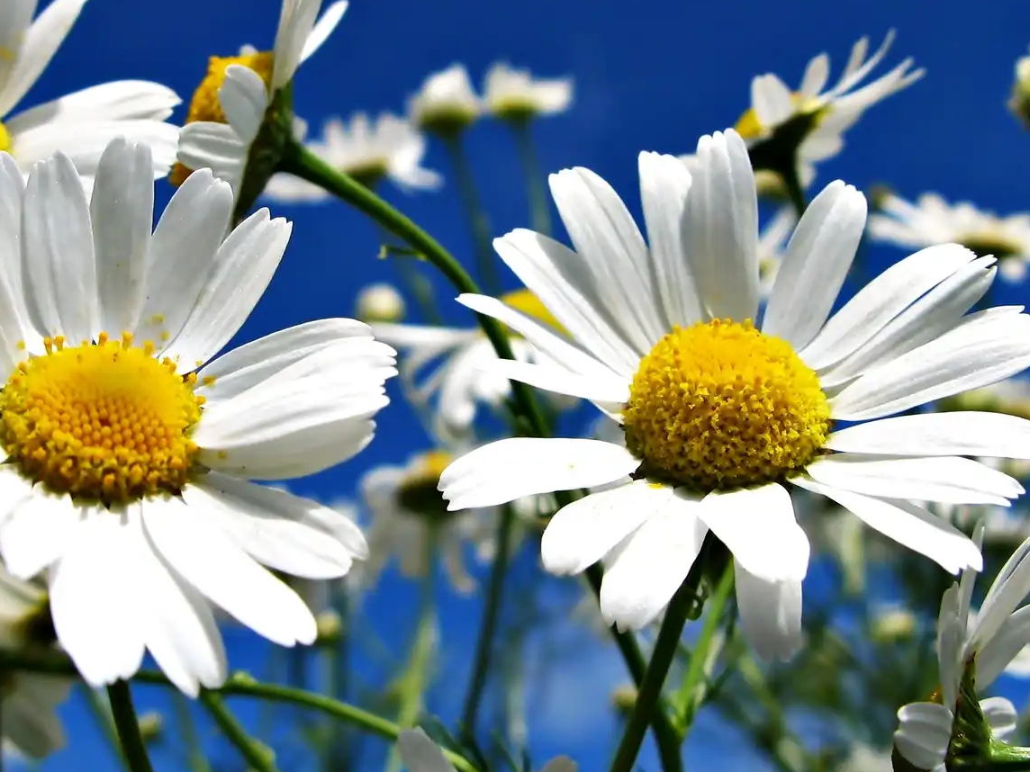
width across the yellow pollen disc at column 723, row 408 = 1.3 cm
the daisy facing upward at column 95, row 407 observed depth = 14.0 cm
